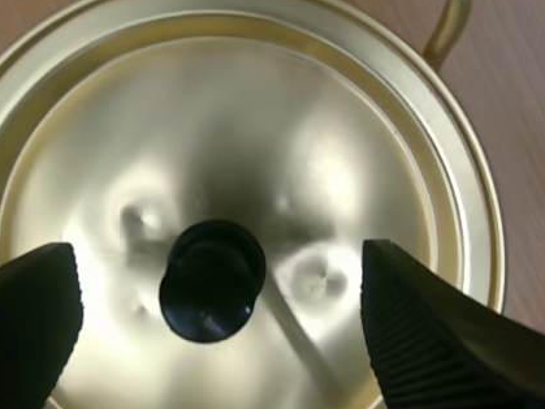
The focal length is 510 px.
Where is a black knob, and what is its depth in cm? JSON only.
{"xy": [211, 278], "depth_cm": 12.4}
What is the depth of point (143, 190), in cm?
15.3
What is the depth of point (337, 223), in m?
0.15
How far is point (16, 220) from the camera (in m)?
0.16
